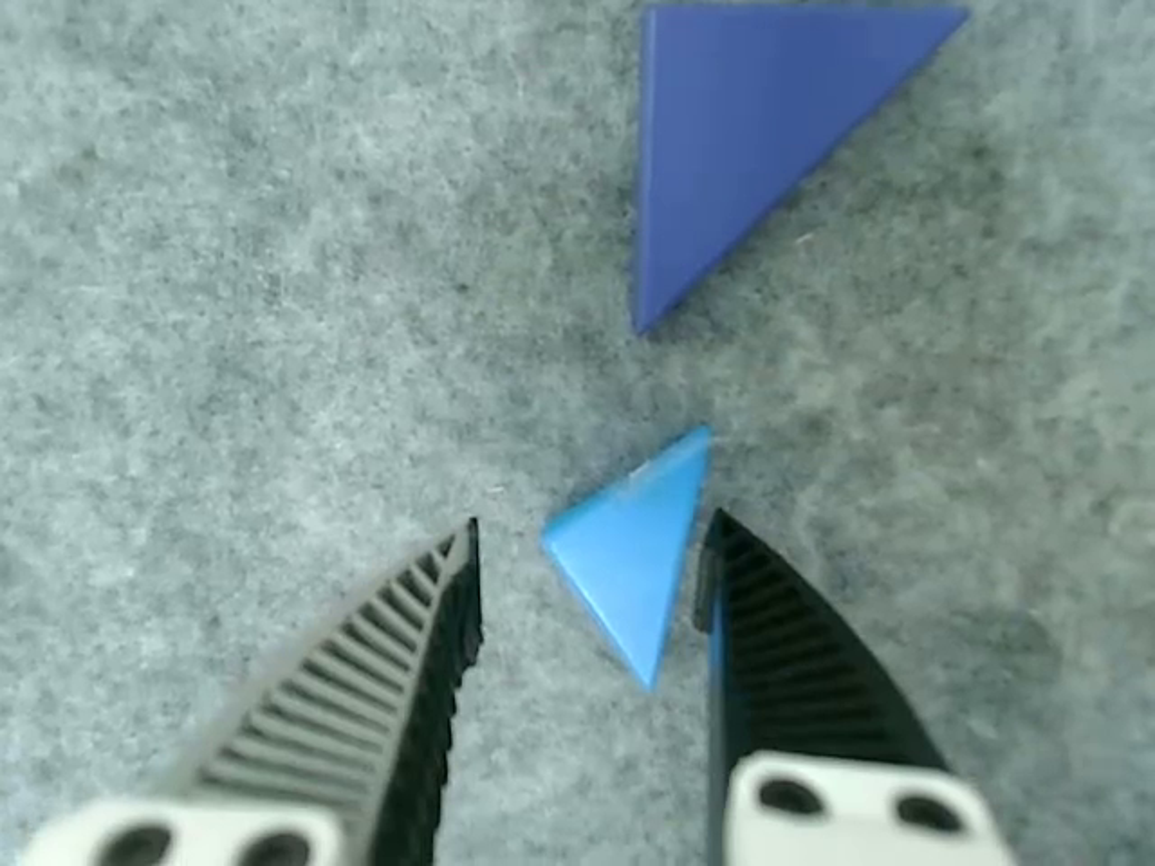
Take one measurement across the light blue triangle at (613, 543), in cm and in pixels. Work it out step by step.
Physical size ≈ 2.4 cm
Endpoints: (546, 527), (681, 559)
Size in pixels = √((681 − 546)² + (559 − 527)²) = 139 px
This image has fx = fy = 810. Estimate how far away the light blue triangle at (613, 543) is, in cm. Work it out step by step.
Depth = focal length × physical size / size in pixels = 810 × 2.4 / 139 = 14.0 cm
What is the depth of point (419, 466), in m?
0.145
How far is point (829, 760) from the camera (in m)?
0.083
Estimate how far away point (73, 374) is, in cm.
14.1
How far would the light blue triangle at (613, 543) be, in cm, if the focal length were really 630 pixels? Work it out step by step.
Depth = focal length × physical size / size in pixels = 630 × 2.4 / 139 = 10.9 cm
